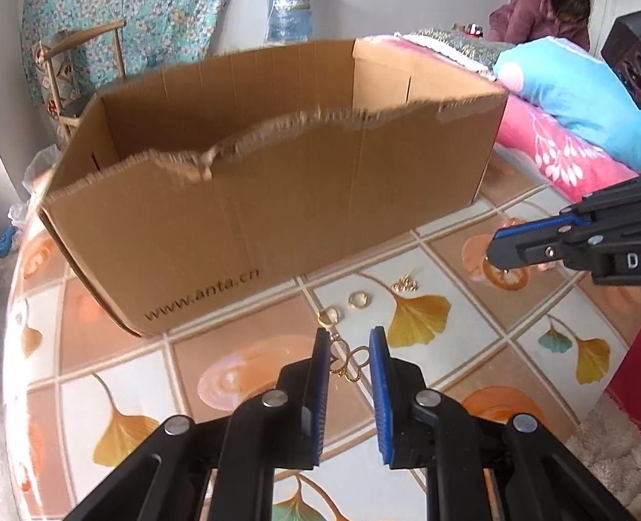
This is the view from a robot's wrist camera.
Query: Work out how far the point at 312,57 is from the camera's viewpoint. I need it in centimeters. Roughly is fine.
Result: I'd estimate 31 cm.
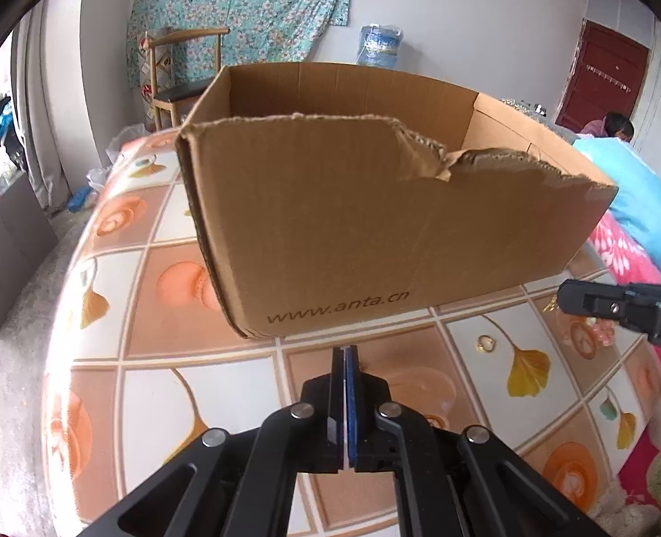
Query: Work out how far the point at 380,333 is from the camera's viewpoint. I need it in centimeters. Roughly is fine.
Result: I'd estimate 15 cm.
